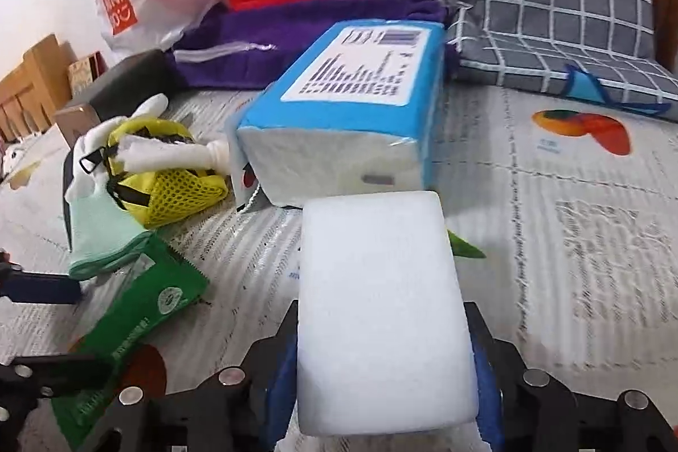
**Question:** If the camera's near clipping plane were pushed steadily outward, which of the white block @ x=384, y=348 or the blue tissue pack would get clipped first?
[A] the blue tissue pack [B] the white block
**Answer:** B

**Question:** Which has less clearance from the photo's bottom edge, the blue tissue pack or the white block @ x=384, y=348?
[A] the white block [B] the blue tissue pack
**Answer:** A

